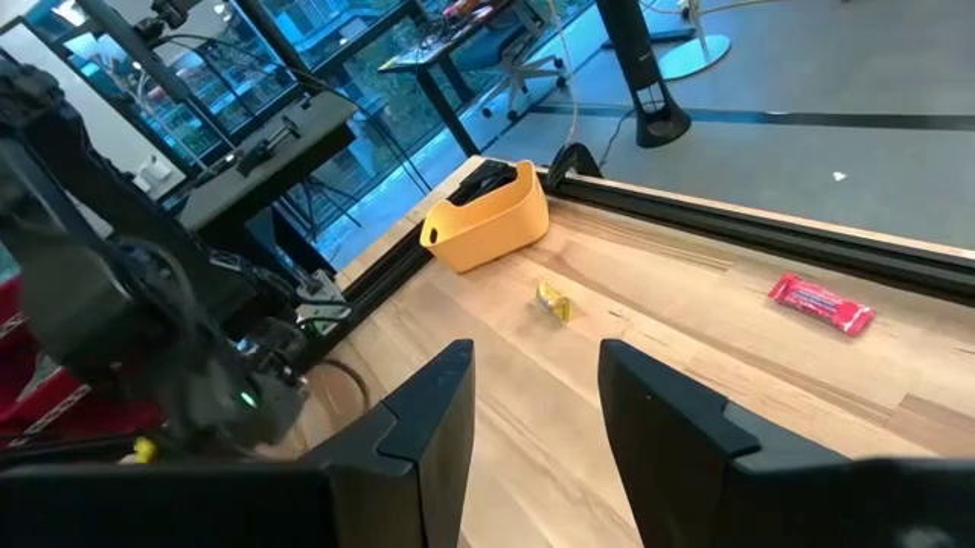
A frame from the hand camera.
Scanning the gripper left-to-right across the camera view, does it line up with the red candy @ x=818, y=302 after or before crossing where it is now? After.
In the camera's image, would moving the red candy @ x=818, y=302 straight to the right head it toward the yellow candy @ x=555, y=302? No.
